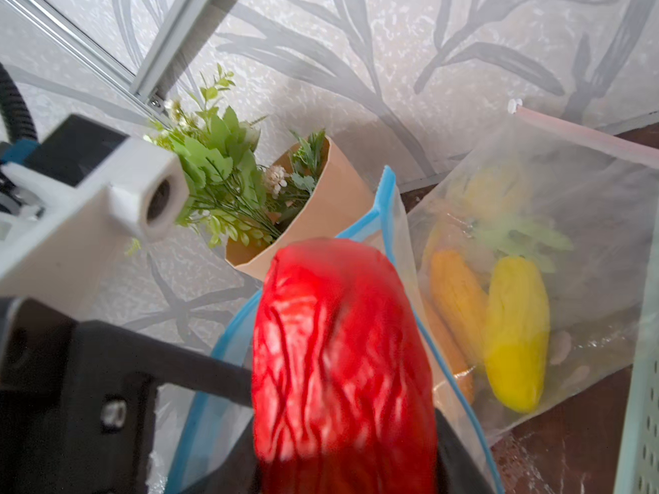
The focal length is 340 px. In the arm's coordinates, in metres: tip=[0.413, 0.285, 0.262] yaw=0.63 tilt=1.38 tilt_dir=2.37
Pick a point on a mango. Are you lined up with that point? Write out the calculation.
Mango: at (338, 368)
Spot straight below the gripper: (348, 420)
Error right in the picture ≈ 0.019 m (measured in the arm's xy plane; from this camera angle, the point appears left of the landing spot)
Error up in the picture ≈ -0.001 m
Picture right, in the arm's axes = (cos(yaw), sin(yaw)) = (cos(0.63), sin(0.63)) = (0.808, 0.589)
Picture up, in the arm's axes = (-sin(yaw), cos(yaw)) = (-0.589, 0.808)
Move = error right × picture right + error up × picture up = 0.019 × (0.808, 0.589) + (-0.001) × (-0.589, 0.808) = (0.016, 0.010) m
New position = tip + move = (0.413, 0.285) + (0.016, 0.010) = (0.429, 0.295) m
Length of the move = √(0.016² + 0.010²) = 0.019 m
Lined up (within 0.02 m)? 0.019 < 0.02, so yes
